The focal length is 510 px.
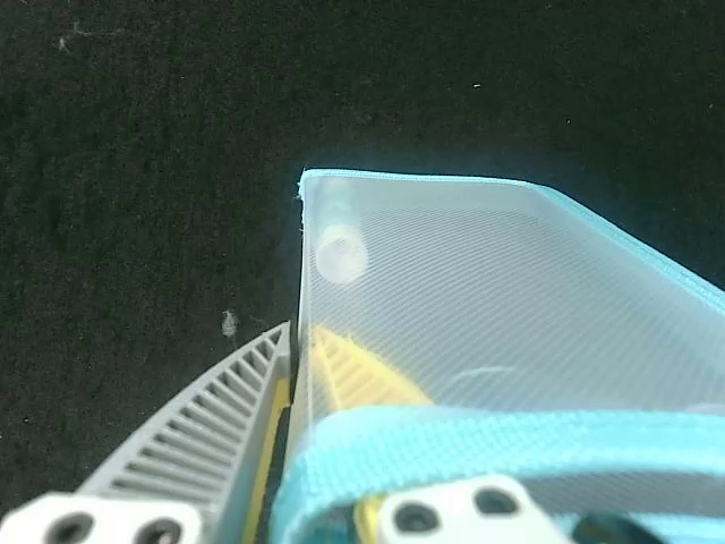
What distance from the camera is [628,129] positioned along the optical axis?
0.272 meters

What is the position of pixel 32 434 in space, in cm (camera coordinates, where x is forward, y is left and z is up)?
(24.2, 14.9, -7.9)

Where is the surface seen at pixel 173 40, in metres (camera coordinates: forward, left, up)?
(0.272, 0.093, 0.119)

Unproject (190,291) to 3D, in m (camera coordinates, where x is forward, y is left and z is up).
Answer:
(0.254, 0.078, -0.013)

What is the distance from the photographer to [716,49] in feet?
0.922

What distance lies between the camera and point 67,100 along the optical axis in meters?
0.267

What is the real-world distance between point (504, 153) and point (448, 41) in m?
0.068

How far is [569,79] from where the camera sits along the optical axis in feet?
0.903

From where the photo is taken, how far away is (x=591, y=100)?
0.274 metres

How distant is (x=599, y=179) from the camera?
0.268 m

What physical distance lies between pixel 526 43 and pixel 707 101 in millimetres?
102

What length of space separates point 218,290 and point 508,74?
189 mm

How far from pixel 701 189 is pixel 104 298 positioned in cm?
30.9

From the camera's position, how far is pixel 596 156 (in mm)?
270

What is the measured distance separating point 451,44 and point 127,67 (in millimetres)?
171

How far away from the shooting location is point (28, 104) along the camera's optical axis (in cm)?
26.6

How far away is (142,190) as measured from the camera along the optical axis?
0.856ft

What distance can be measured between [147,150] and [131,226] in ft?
0.131
